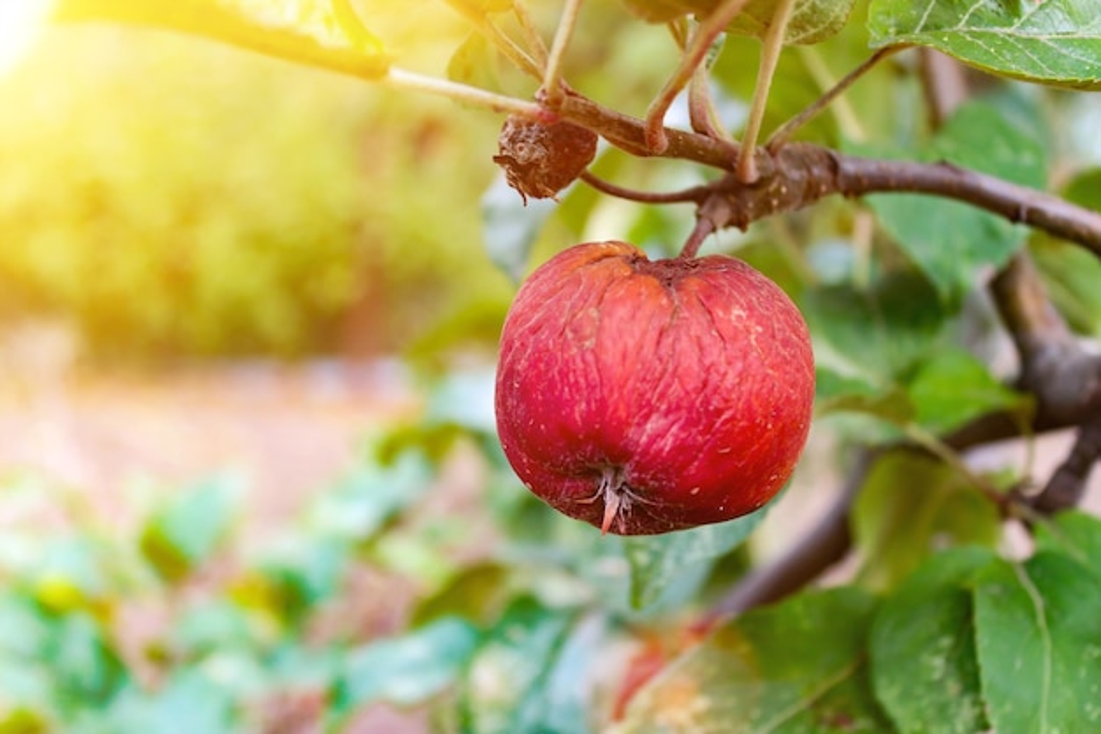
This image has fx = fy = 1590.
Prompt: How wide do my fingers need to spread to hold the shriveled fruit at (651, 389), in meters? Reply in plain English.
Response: The real width of the shriveled fruit at (651, 389) is roughly 0.056 m.

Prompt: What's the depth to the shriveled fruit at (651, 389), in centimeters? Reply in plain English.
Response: The camera sees the shriveled fruit at (651, 389) at a depth of 28.5 cm.

